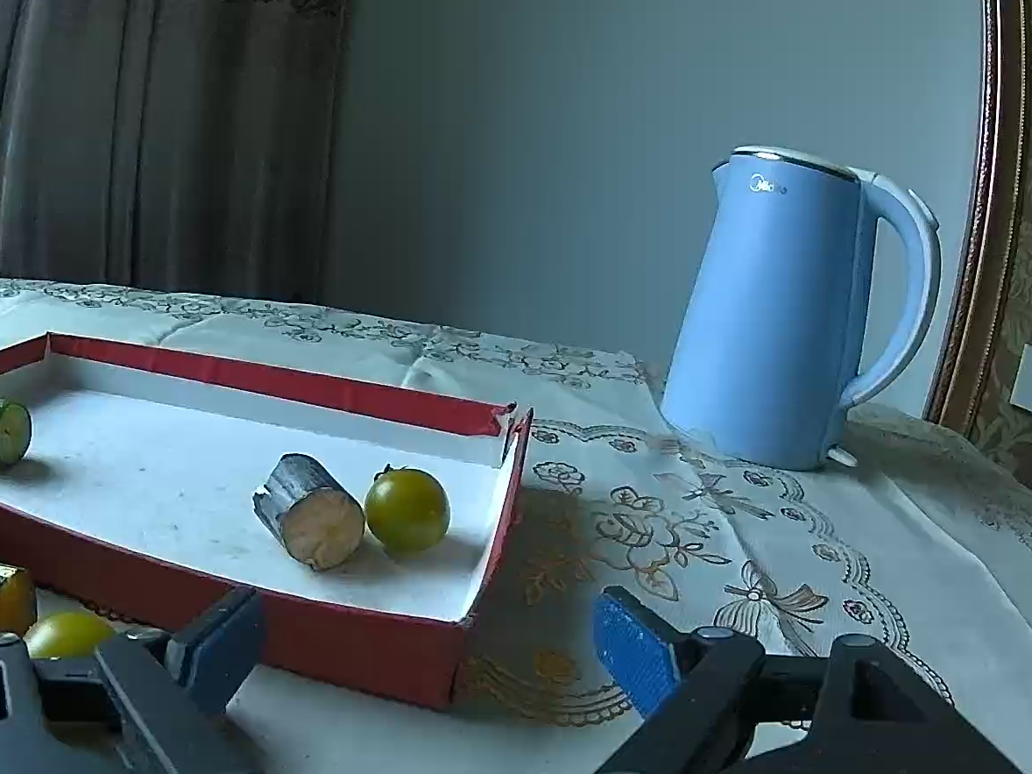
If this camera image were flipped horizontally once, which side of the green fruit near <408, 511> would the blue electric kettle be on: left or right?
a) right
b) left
b
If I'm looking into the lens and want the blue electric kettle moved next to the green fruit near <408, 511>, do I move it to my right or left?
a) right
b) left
a
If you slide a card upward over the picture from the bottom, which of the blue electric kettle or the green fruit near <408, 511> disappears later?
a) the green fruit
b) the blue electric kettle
b
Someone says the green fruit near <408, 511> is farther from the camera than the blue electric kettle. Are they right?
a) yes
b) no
b
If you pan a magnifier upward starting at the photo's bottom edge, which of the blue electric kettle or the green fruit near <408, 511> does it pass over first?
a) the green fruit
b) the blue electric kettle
a
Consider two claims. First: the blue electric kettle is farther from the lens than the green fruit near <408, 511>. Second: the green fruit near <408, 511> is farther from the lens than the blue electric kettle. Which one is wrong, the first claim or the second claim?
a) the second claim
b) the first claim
a
